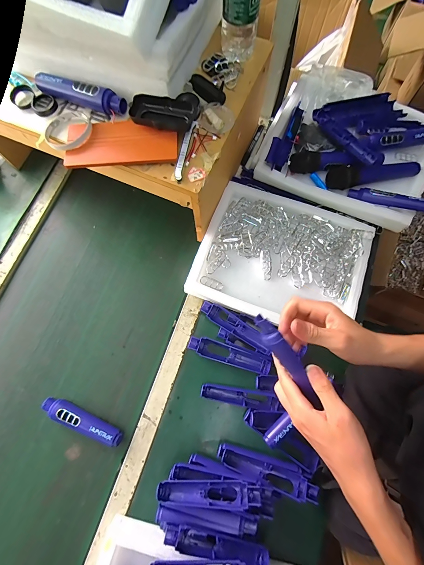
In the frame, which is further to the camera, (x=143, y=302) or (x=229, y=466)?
(x=143, y=302)

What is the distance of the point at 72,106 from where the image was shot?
0.513 m

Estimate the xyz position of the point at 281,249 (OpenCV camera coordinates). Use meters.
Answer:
(0.159, -0.076, 0.617)

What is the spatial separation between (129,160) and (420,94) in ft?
4.102

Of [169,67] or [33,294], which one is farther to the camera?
[33,294]

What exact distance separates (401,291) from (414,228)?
18.86 inches

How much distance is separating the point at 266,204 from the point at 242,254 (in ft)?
0.452

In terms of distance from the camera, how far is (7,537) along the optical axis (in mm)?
485

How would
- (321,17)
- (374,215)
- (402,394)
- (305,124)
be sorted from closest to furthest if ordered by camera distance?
1. (402,394)
2. (374,215)
3. (305,124)
4. (321,17)

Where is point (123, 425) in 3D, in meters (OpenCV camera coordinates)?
(-0.180, 0.289, 0.551)

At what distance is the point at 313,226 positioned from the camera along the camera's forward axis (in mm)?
624

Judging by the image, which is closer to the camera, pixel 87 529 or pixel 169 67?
pixel 169 67

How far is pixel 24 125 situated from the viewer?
1.660ft

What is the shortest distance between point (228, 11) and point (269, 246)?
42.4 centimetres

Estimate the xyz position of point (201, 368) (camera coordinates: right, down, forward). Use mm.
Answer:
(-23, 184, 580)

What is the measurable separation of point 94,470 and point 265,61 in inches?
34.63

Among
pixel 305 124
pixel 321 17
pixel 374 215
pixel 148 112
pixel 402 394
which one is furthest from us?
pixel 321 17

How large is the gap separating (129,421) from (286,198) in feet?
1.949

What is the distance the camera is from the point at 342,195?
59.8cm

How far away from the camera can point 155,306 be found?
618 millimetres

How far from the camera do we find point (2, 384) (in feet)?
1.881

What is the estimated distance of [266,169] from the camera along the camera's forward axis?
2.021ft

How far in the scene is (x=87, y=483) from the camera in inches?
20.49
